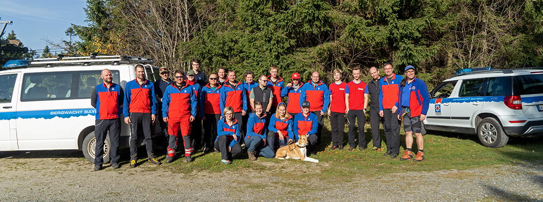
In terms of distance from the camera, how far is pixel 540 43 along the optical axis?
11.7 metres

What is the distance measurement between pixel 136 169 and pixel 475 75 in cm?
766

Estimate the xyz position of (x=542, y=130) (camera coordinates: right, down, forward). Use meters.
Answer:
(5.53, 0.60, 6.23)

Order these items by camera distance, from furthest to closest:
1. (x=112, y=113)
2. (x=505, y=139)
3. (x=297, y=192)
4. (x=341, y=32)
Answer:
(x=341, y=32) > (x=505, y=139) > (x=112, y=113) > (x=297, y=192)

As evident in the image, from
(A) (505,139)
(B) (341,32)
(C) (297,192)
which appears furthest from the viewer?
(B) (341,32)

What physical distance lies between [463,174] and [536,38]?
1052 centimetres

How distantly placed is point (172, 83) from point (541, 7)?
13.6 m

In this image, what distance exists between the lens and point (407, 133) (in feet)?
18.8

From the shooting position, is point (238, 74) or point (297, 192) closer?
point (297, 192)

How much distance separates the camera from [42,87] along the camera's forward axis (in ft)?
19.1

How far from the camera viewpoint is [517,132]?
622cm

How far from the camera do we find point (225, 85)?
6559mm

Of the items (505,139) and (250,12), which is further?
(250,12)

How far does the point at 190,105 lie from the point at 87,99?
6.26ft

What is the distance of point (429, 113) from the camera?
8312 millimetres

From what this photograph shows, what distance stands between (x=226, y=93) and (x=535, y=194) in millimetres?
5212

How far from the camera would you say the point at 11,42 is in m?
28.6

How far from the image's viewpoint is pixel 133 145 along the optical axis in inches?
223

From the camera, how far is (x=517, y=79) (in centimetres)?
632

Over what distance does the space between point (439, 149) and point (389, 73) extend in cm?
236

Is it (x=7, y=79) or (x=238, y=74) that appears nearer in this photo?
(x=7, y=79)

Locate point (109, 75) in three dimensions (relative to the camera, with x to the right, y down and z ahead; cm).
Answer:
(-281, -44, 530)

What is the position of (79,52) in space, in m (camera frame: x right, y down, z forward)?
(-11.07, -2.81, 17.66)
